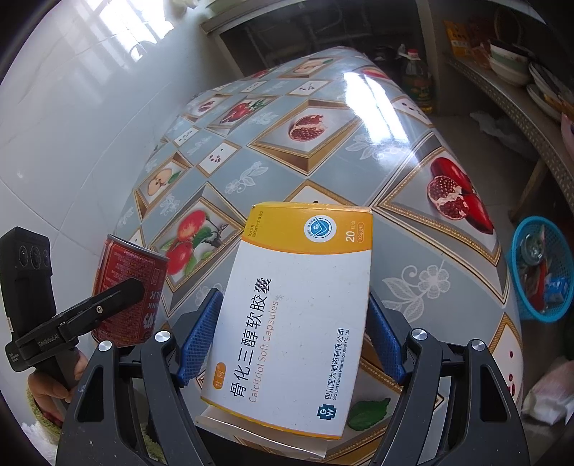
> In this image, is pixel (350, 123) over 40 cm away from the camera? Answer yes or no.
No
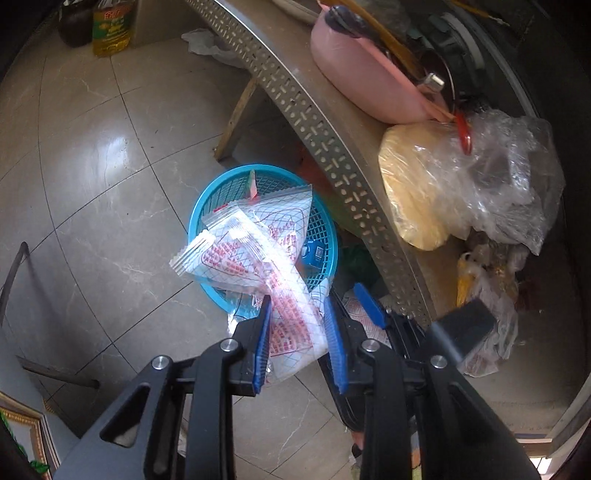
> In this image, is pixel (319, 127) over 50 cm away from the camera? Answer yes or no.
No
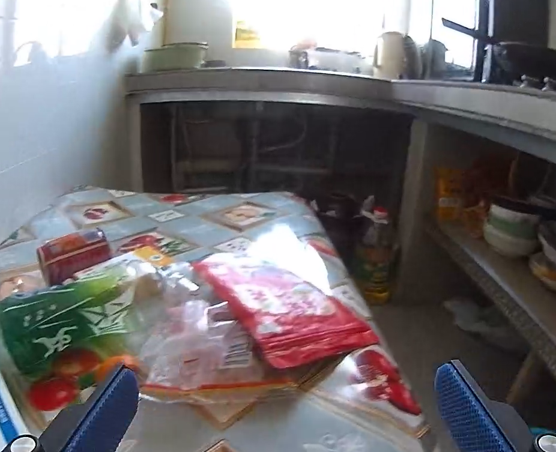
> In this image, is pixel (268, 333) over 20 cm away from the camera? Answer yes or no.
Yes
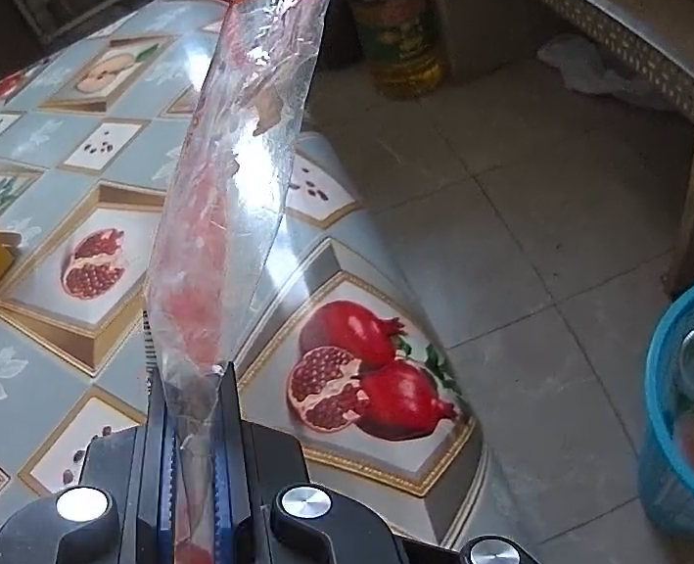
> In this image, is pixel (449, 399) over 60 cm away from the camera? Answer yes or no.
No
